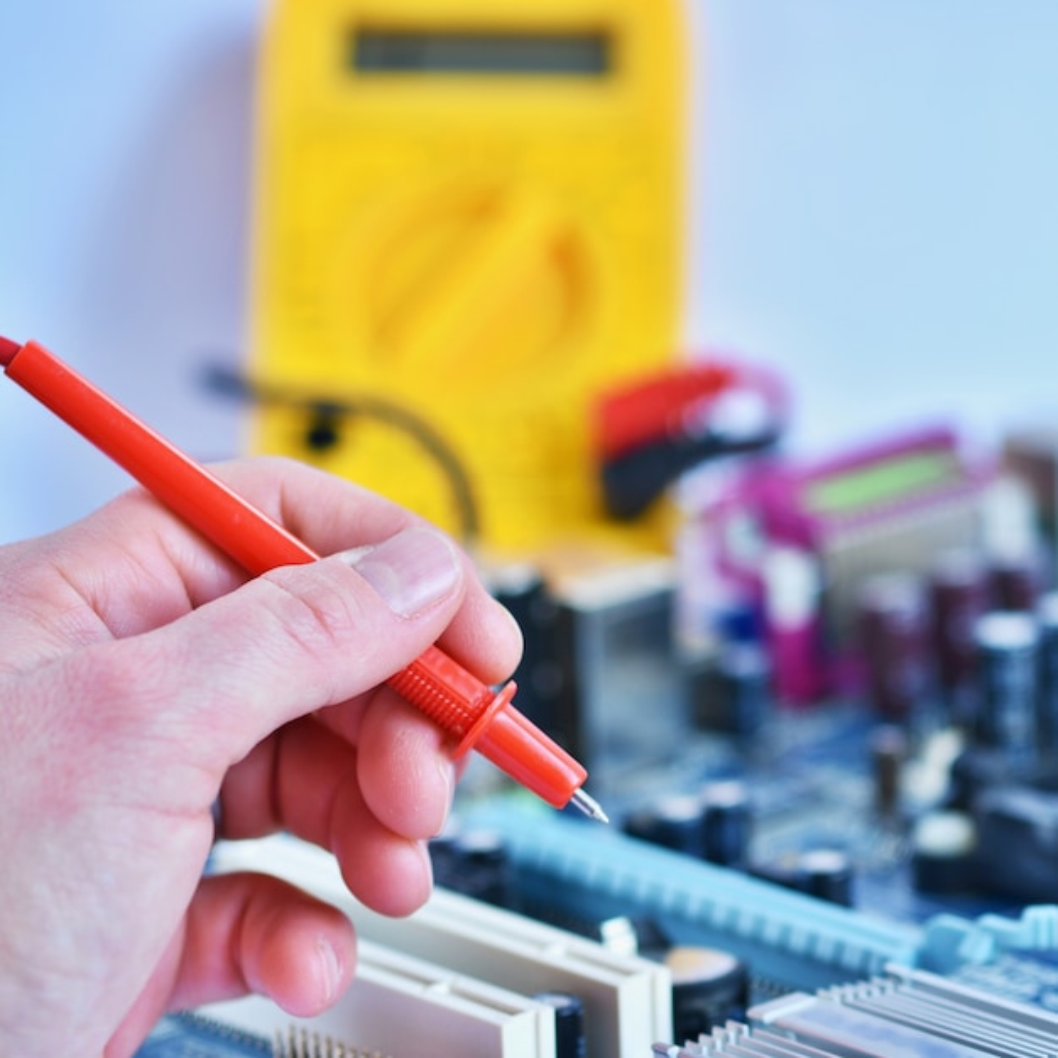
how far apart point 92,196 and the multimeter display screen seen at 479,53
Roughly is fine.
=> Approximately 7 centimeters.
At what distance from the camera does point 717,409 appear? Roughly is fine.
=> Somewhere near 38 centimeters.
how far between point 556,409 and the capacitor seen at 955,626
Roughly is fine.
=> Somewhere around 8 centimeters.
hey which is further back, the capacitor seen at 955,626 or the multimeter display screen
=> The multimeter display screen is further.
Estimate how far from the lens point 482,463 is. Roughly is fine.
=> The camera is 40 centimeters from point 482,463.
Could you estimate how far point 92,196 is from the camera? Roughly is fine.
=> Somewhere near 42 centimeters.
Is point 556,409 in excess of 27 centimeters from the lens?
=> yes
